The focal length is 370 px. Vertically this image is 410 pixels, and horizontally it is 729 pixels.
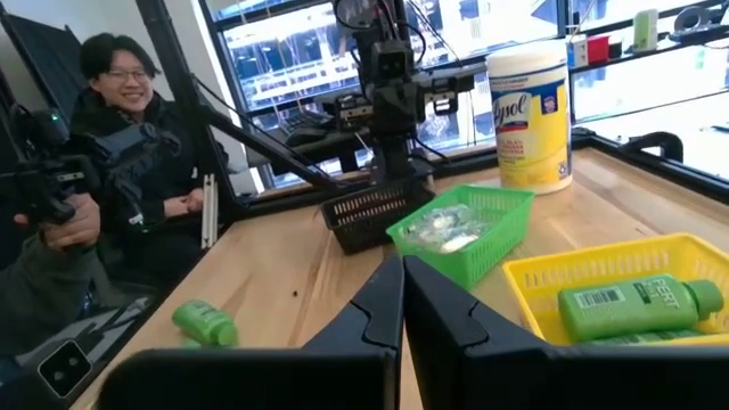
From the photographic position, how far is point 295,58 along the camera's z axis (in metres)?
3.309

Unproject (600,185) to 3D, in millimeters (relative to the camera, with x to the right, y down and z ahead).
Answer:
(338, -31, 547)

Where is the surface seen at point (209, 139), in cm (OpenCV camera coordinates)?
(-31.2, -12.7, 70.6)

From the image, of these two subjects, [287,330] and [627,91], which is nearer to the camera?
[287,330]

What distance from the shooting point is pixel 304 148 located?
1.028 metres

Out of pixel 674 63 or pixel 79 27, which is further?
pixel 674 63

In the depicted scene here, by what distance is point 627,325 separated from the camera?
252mm

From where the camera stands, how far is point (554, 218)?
490mm

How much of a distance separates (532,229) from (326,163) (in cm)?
69.8

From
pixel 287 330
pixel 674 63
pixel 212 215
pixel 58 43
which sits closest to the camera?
pixel 287 330

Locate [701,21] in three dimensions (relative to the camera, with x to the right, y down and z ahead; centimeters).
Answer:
(195.8, -110.5, 220.5)

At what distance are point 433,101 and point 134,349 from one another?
509 millimetres

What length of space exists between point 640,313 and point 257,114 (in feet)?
11.771

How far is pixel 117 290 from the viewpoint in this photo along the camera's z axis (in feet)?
4.744

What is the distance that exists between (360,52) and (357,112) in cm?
10.4

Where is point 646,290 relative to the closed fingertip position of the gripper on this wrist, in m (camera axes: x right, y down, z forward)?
(0.181, 0.041, 0.148)

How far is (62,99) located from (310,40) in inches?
74.12

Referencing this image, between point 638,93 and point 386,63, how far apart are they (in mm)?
3668

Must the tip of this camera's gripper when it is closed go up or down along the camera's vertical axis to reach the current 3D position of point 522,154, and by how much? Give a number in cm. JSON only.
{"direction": "up", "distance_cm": 9.4}

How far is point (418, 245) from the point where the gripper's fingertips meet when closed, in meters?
0.253

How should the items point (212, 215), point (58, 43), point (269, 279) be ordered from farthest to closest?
point (58, 43) > point (212, 215) > point (269, 279)

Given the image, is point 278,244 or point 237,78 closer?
point 278,244

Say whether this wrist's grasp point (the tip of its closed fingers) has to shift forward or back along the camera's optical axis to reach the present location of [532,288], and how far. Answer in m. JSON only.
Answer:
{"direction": "forward", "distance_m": 0.210}

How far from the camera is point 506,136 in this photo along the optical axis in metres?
0.547

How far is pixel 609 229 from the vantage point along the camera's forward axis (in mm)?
435

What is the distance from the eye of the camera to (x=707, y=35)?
2.052 metres

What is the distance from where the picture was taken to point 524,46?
0.504 metres
